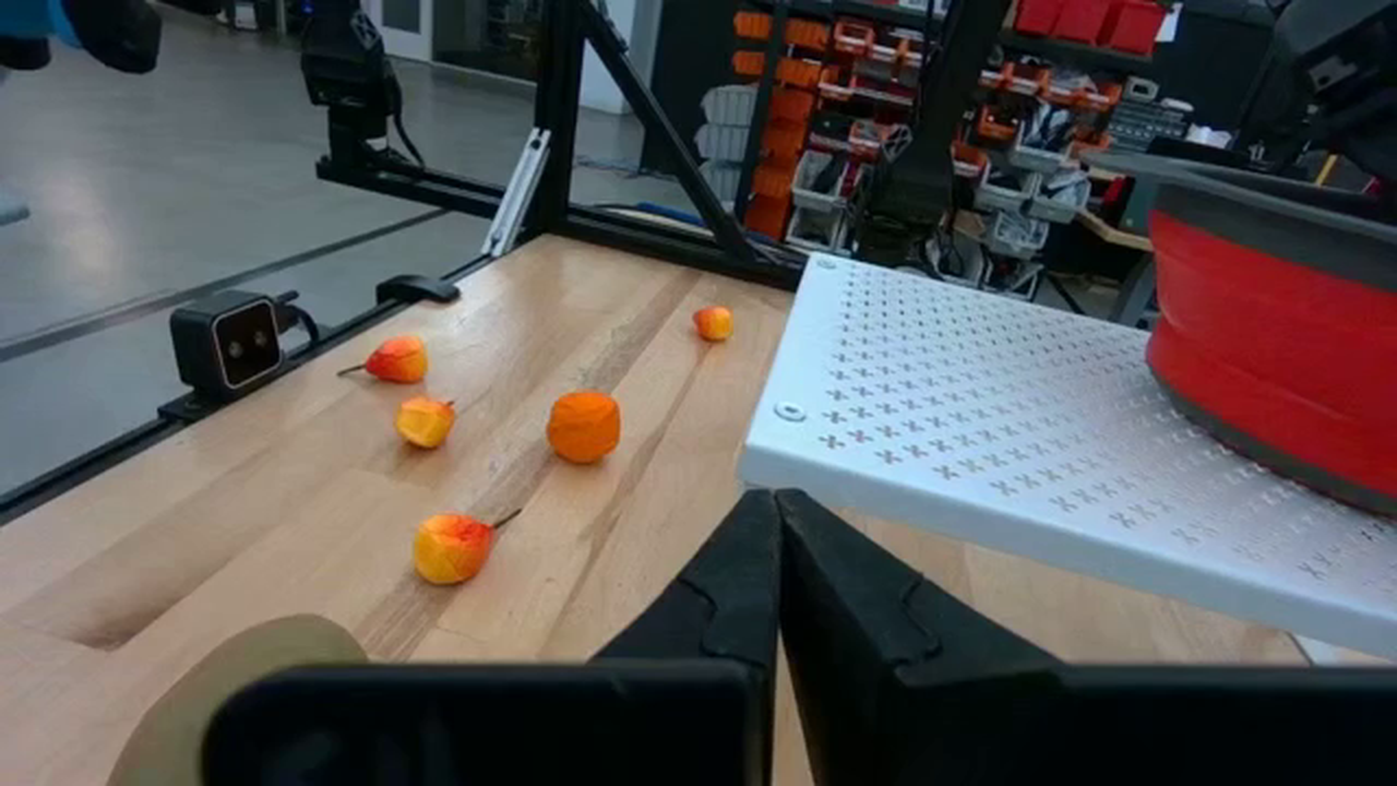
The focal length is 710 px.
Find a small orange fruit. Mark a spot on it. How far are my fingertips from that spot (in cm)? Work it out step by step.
Where the fingertips would meet: at (770, 516), depth ≈ 10.9 cm
Small orange fruit: at (583, 422), depth ≈ 39.1 cm
Ahead = object depth - fingertip depth = 39.1 - 10.9 = 28.2 cm
Right of the fingertips ≈ -7.6 cm
Down from the fingertips ≈ -0.4 cm
Distance = √(ahead² + right² + down²) = √(28.2² + (-7.6)² + (-0.4)²) = 29.2 cm
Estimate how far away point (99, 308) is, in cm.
206.3
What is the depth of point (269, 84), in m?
5.354
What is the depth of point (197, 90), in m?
4.756
